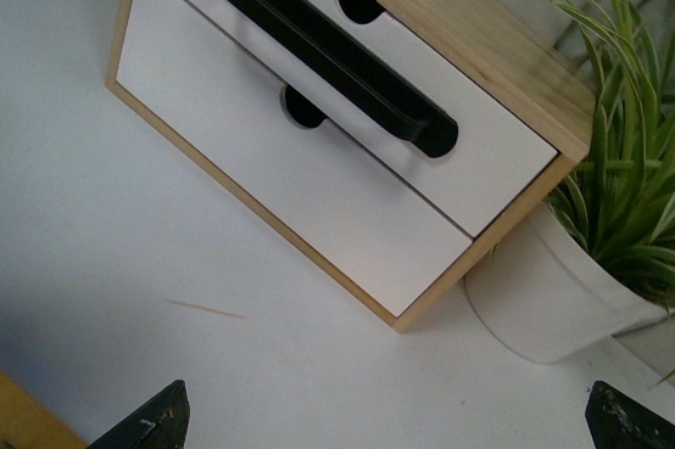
Approach-axis distance from fingertips to the white pot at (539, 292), please.
Close to 12.1 in.
what's the side-to-side gap from the fingers to the potted plant
Best guess: 9.6 in to the right.
To get my fingers lined up with the white pot, which way and how far do I move sideways?
Close to 6.8 in to the right.
How far should the end effector advance along its axis to be level with the potted plant?
About 12.0 in.
